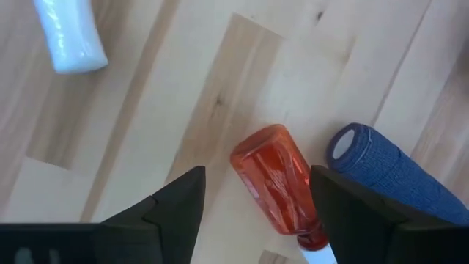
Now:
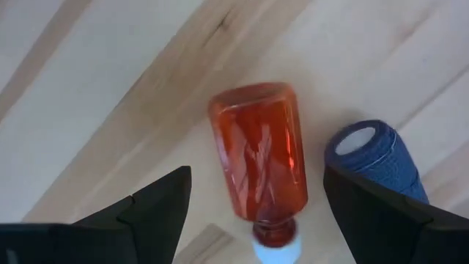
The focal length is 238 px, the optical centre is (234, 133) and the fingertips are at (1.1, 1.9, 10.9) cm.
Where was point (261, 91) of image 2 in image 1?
[262, 136]
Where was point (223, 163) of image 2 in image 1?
[254, 196]
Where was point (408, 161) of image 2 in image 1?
[388, 145]
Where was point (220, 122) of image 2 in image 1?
[243, 168]
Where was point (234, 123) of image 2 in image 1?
[252, 166]
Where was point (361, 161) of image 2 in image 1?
[353, 157]
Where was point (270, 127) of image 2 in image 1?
[279, 159]
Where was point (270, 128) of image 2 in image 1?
[280, 159]
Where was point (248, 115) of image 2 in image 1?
[259, 157]
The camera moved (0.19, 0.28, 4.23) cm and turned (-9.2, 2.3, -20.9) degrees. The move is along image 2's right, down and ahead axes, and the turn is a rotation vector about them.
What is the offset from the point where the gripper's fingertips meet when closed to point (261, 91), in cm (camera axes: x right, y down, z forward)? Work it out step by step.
Match in image 1: (262, 136)
Lens distortion: small
With the camera's turn undone = (262, 136) rotated by (9.2, -2.3, 20.9) degrees = (257, 107)
Shift in y = 107 - 91 = 16 px
Pixels from centre = 107 - 133 = -26 px
Depth = (focal length * move down - pixels from centre * move ahead) / shift = (238 * 0.28 - (-26) * 4.23) / 16 = (66.64 - (-109.98)) / 16 = 176.62 / 16 = 11.0 cm
Right of the camera = (x - centre x) * depth / focal length = (261 - 234) * 11.0 / 238 = 1.2 cm
Down from the camera = (y - centre y) * depth / focal length = (91 - 133) * 11.0 / 238 = -1.9 cm
From the fingertips = (right, down, depth) - fingertips = (1.2, -1.9, 11.0) - (1.1, 1.9, 10.9) = (0.1, -3.8, 0.1) cm
Would closing now pinch that exact spot? no
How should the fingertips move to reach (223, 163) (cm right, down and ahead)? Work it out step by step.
Match in image 1: (254, 196)
Lens distortion: small
With the camera's turn undone = (254, 196) rotated by (9.2, -2.3, 20.9) degrees = (228, 158)
Shift in x = 228 - 223 = 5 px, too small to triangulate
Depth by eye: about 11.6 cm
Right of the camera = (x - centre x) * depth / focal length = (223 - 234) * 11.6 / 238 = -0.5 cm
Down from the camera = (y - centre y) * depth / focal length = (163 - 133) * 11.6 / 238 = 1.5 cm
From the fingertips = (right, down, depth) - fingertips = (-0.5, 1.5, 11.6) - (1.1, 1.9, 10.9) = (-1.6, -0.4, 0.7) cm
Would closing now pinch that exact spot? maybe
